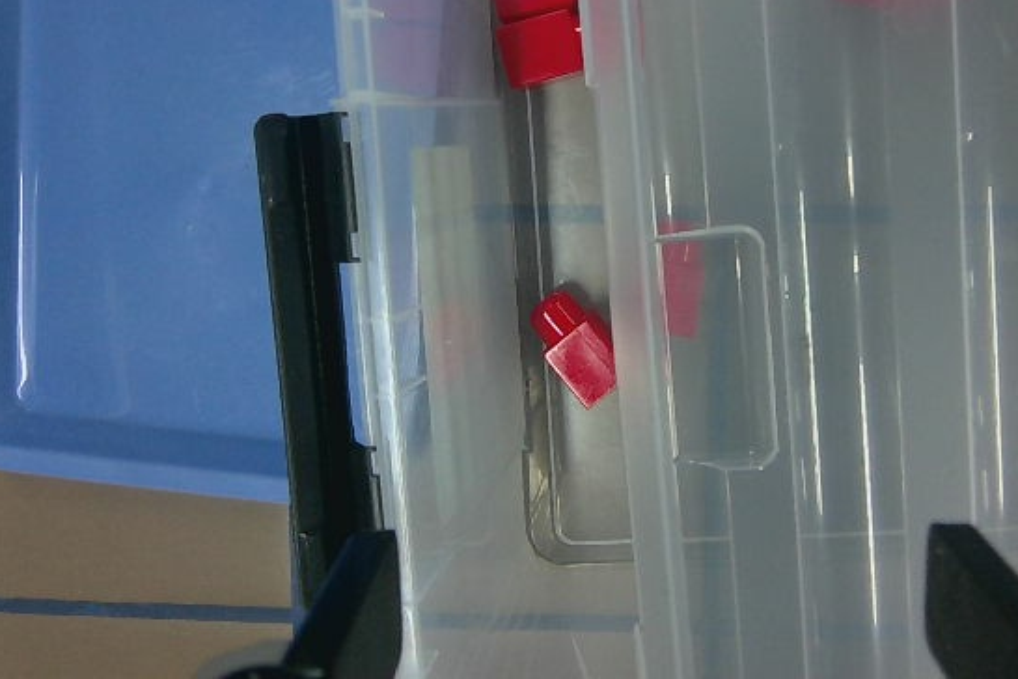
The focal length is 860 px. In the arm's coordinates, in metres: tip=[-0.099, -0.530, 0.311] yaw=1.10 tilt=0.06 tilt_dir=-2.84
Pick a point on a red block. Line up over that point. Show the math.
Red block: pixel (575, 334)
Going straight down, the gripper lands at: (643, 301)
Gap right in the image ≈ -0.034 m
Gap up in the image ≈ -0.012 m
Image right, in the arm's axes = (cos(yaw), sin(yaw)) = (cos(1.10), sin(1.10)) = (0.454, 0.891)
Image up, in the arm's axes = (-sin(yaw), cos(yaw)) = (-0.891, 0.454)
Move = gap right · image right + gap up · image up = -0.034 · (0.454, 0.891) + (-0.012) · (-0.891, 0.454) = (-0.005, -0.036) m
Target = tip + move = (-0.099, -0.530) + (-0.005, -0.036) = (-0.104, -0.566) m
Distance to move = √((-0.005)² + (-0.036)²) = 0.036 m
Lined up before the move (within 0.02 m)? 0.036 ≥ 0.02, so no
